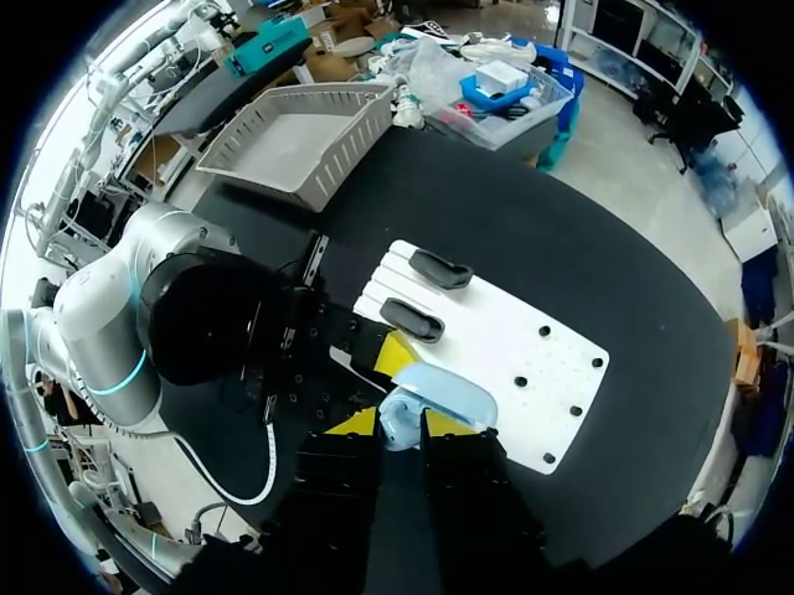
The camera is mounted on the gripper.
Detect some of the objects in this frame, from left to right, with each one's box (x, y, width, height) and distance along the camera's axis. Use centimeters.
1. gray plastic basket: [196, 83, 196, 129], 39.7 cm
2. clear plastic bin: [430, 67, 143, 84], 41.1 cm

